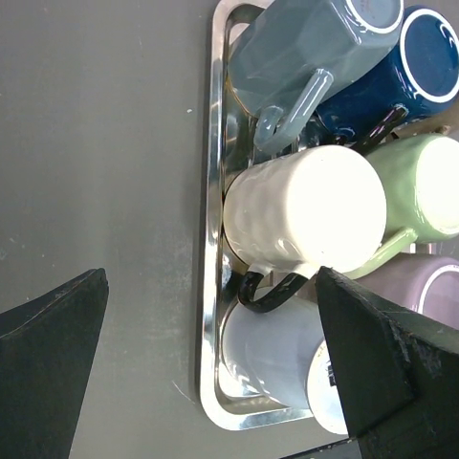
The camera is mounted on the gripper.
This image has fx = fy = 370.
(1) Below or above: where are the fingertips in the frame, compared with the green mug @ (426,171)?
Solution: In the frame, the fingertips are below the green mug @ (426,171).
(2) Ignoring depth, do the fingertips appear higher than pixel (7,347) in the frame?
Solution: Yes.
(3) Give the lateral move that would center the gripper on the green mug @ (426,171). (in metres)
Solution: Looks like 0.153 metres right.
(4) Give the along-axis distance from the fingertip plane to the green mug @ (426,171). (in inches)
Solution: 4.7 inches.
